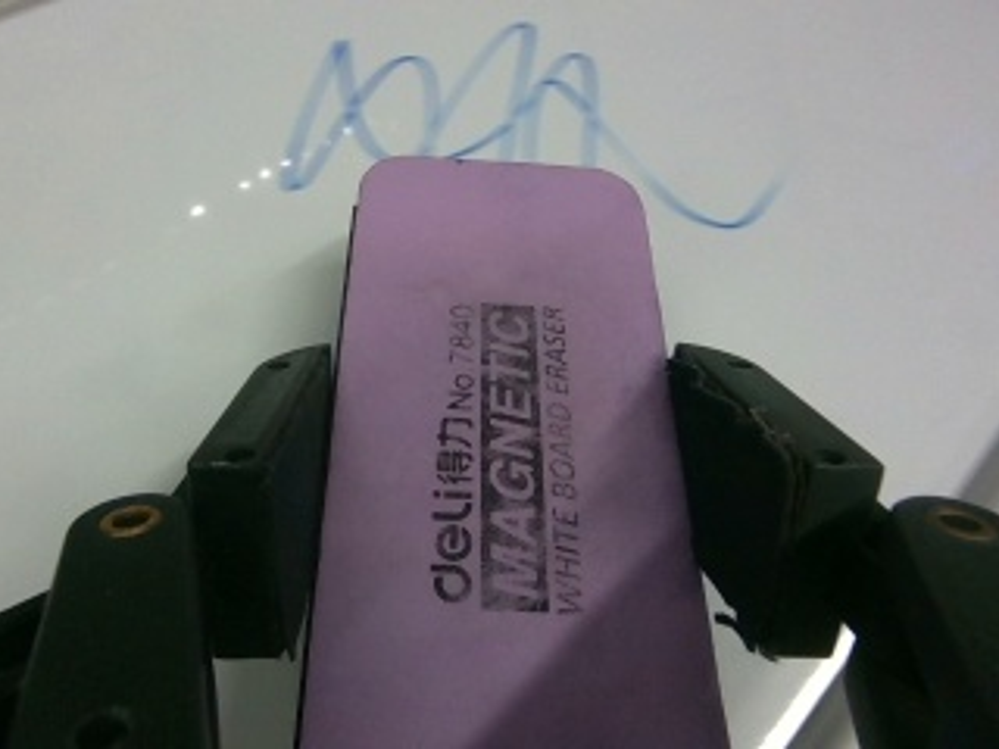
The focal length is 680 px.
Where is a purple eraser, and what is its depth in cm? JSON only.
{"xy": [507, 635], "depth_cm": 7.5}
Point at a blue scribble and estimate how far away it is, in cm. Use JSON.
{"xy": [566, 79], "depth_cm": 18.0}
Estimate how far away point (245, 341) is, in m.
0.134
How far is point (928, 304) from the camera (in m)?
0.152
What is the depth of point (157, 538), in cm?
6.3
